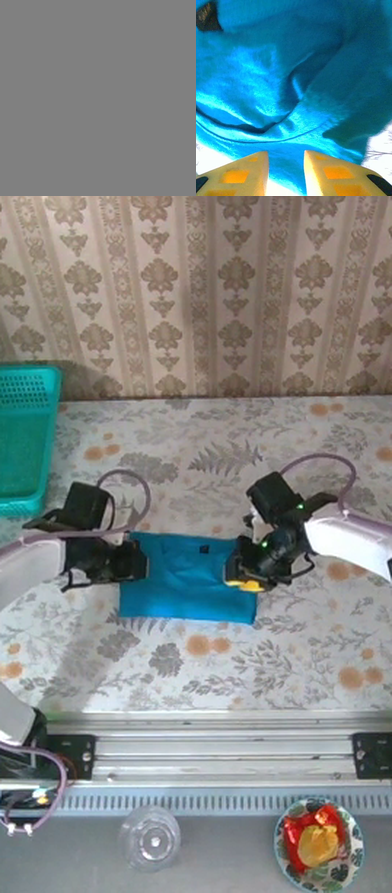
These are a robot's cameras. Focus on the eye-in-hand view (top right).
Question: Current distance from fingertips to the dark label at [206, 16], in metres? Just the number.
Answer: 0.096

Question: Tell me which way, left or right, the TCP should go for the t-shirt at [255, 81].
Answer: left

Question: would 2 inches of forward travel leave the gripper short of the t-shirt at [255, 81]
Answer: no

